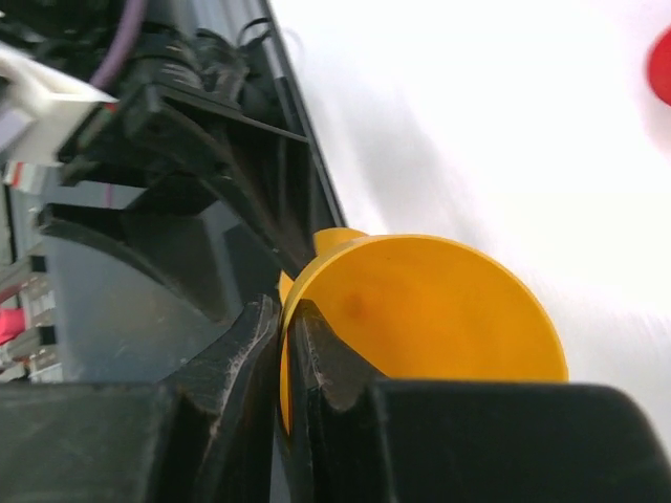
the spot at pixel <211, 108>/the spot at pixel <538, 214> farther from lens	the spot at pixel <538, 214>
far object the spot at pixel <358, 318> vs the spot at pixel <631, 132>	the spot at pixel <631, 132>
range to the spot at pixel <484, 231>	391 millimeters
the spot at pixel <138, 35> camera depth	229 millimeters
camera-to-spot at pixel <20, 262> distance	686 millimeters
